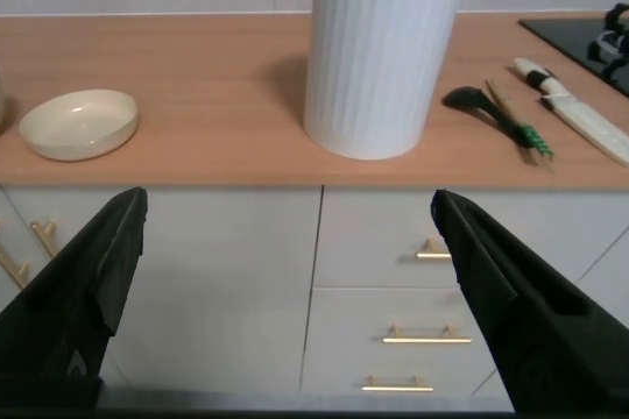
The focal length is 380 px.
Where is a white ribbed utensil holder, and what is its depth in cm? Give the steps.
Position in the image: (379, 71)
Opposite edges: (308, 72), (436, 82)
Span in the image = sqrt((436 - 308)**2 + (82 - 72)**2) = 128 px
Actual span ~ 12.0 cm
Distance from the camera = focal length * actual span / span in the image = 380 * 12.0 / 128 = 35.6 cm
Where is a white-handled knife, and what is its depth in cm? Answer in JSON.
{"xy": [576, 107], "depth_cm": 46.1}
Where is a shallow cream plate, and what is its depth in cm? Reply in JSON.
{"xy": [79, 122], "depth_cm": 43.6}
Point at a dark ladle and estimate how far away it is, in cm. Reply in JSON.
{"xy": [472, 101], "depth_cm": 45.9}
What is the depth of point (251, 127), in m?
0.430
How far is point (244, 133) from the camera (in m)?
0.419
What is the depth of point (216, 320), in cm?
63.5
